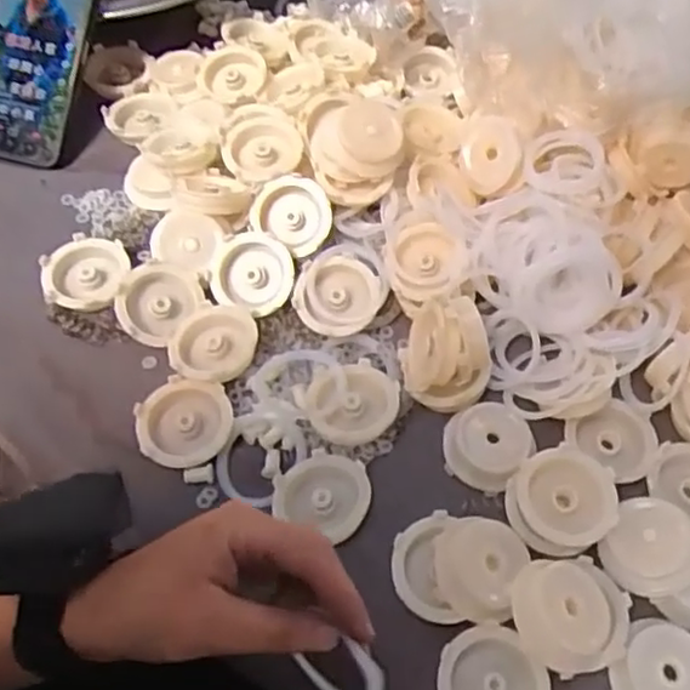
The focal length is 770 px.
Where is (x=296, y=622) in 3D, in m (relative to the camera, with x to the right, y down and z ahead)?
(-0.020, 0.115, 0.327)

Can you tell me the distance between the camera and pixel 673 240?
479mm

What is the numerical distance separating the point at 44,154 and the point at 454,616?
1.418 feet

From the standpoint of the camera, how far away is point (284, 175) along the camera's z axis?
519 mm

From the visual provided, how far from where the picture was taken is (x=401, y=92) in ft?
1.973

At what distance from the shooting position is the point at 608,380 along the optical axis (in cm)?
43.7

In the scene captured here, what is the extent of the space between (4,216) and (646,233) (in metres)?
0.435

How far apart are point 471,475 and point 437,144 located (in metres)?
0.241

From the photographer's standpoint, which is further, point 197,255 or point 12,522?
point 197,255

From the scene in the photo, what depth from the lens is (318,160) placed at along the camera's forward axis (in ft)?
1.698

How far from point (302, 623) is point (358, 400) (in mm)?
159

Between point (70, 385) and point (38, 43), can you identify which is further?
point (38, 43)

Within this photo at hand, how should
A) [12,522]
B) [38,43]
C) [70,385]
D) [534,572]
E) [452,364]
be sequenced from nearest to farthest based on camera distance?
[12,522]
[534,572]
[452,364]
[70,385]
[38,43]

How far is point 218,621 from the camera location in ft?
1.046

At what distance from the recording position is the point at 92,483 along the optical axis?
33.7 cm

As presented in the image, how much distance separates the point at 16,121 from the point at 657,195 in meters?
0.468

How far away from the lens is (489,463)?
437 millimetres

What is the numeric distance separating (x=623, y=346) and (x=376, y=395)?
0.504 ft

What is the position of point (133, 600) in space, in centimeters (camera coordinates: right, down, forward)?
(-8.5, 10.4, 32.6)

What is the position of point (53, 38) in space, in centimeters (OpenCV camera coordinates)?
(-21.0, -22.3, 56.7)

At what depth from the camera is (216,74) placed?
1.980 ft

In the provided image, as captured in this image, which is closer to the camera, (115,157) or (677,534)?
(677,534)

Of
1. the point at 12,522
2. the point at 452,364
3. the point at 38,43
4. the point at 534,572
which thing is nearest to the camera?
the point at 12,522
